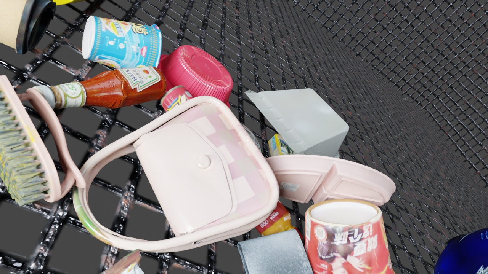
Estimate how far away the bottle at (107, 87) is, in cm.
51.3
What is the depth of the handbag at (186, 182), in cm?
44.3
